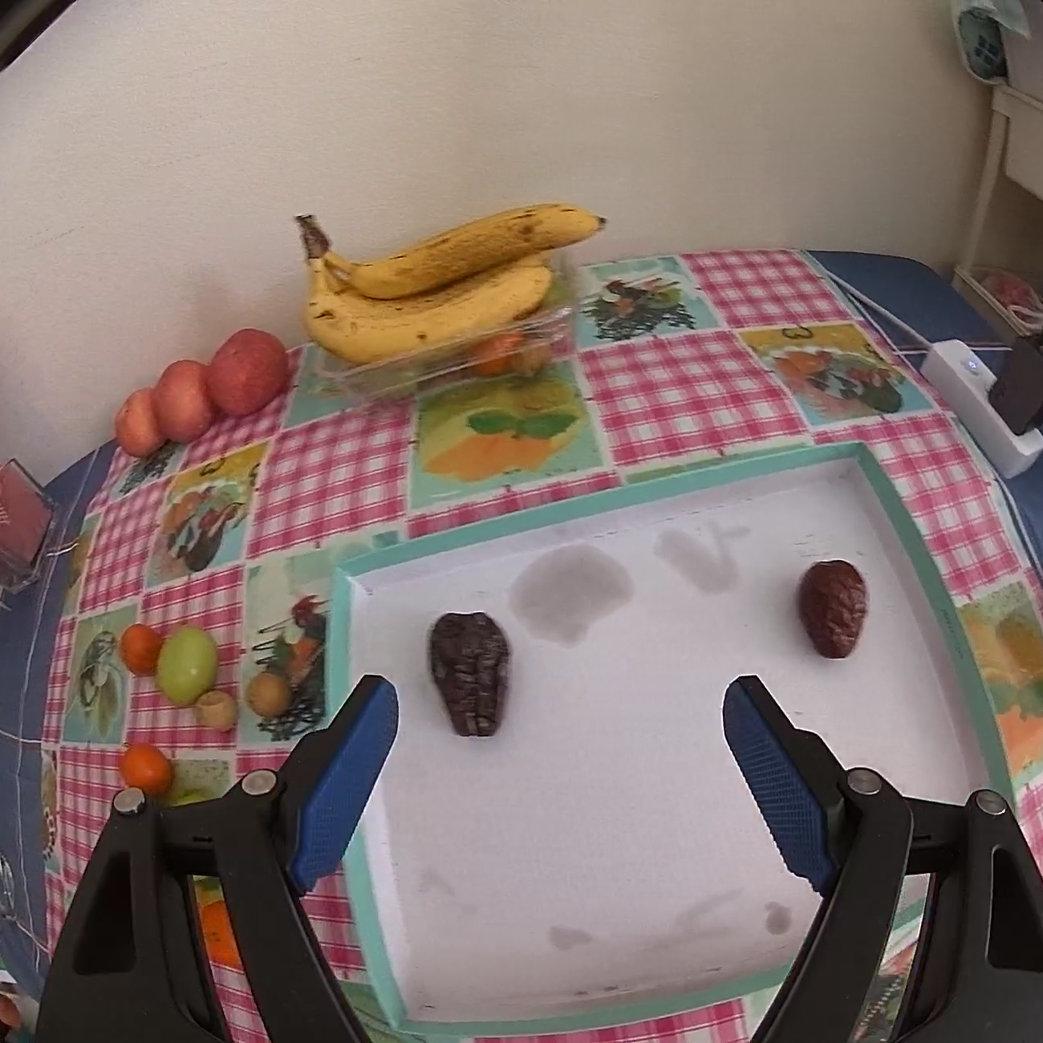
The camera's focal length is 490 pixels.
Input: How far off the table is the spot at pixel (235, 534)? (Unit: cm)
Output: It's 0.0 cm up.
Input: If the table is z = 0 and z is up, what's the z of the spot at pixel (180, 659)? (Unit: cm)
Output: It's 2.2 cm up.
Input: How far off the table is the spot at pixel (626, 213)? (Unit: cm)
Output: It's 5.1 cm up.
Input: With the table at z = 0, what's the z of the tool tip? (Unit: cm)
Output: The tips are 8.1 cm up.
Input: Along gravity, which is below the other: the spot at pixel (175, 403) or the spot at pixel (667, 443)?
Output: It's the spot at pixel (667, 443).
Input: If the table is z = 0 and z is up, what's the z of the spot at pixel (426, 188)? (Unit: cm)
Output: Its height is 11.3 cm.
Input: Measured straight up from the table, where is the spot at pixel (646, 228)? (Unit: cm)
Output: Its height is 3.3 cm.
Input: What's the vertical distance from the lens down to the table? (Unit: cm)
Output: The camera is at 20.9 cm.
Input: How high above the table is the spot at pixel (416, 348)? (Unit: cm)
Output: Its height is 5.3 cm.
